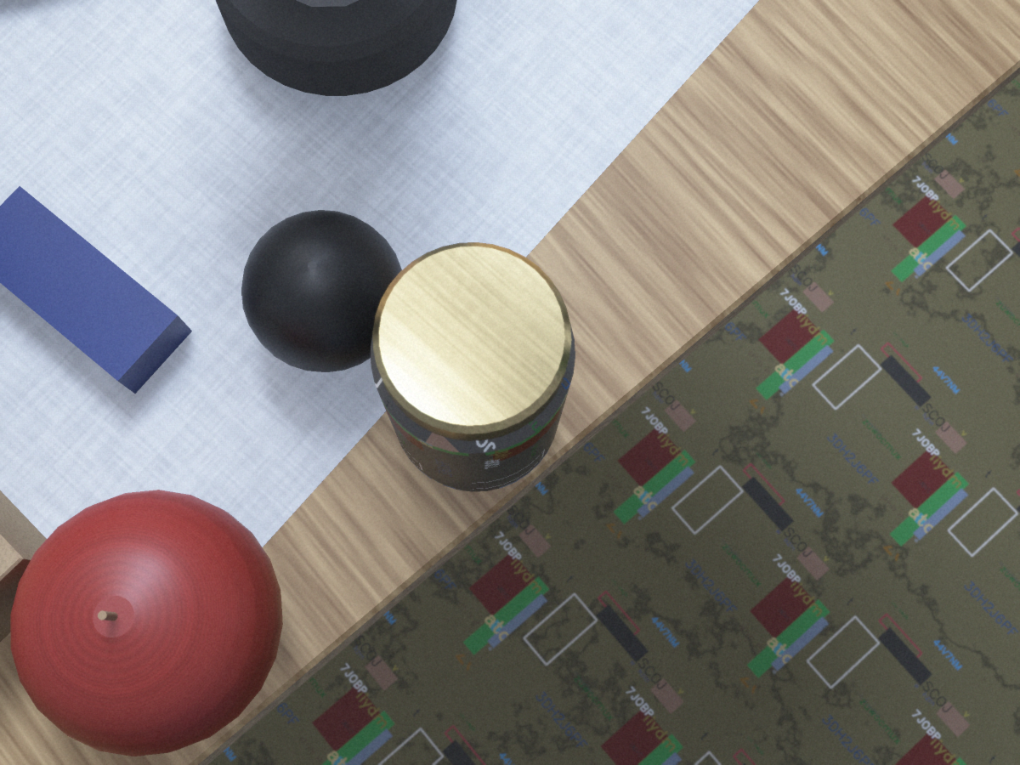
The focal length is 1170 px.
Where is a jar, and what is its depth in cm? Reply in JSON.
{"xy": [473, 364], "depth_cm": 32.5}
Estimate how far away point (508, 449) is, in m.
0.344
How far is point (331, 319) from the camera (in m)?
0.386
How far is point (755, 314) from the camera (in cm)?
133.4
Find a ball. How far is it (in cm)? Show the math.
Pixel: (318, 289)
Edges: (288, 364), (343, 213)
Apparent size = sqrt((343 - 288)^2 + (364 - 213)^2) = 161 px
Real size: about 5.5 cm
Distance = focal length * real size / apparent size = 1170 * 5.5 / 161 = 40.0 cm
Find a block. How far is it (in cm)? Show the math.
Pixel: (84, 293)
Edges: (49, 324), (105, 257)
Apparent size = sqrt((105 - 49)^2 + (324 - 257)^2) = 87 px
Real size: about 3.1 cm
Distance = focal length * real size / apparent size = 1170 * 3.1 / 87 = 41.7 cm
